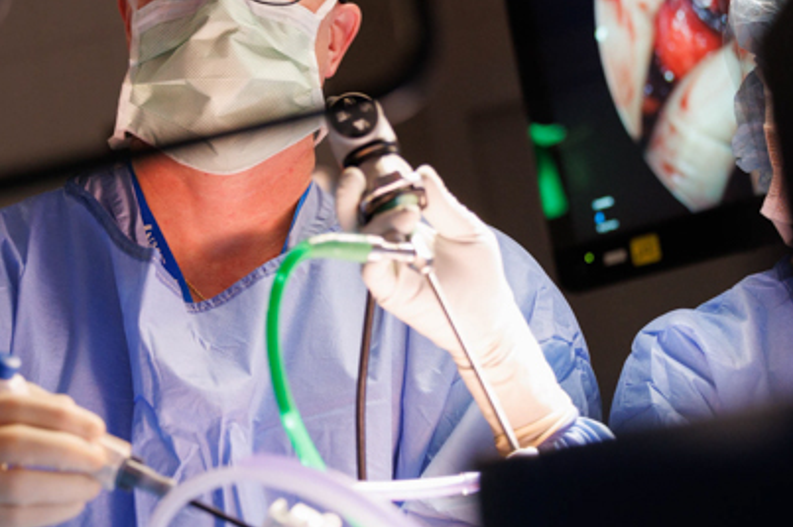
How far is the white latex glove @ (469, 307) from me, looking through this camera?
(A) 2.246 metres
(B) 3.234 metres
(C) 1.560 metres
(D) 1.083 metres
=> (D) 1.083 metres
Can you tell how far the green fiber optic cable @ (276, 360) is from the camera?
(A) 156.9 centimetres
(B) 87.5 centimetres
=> (B) 87.5 centimetres
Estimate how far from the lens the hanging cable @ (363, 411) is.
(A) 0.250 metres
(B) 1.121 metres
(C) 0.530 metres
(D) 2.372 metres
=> (B) 1.121 metres
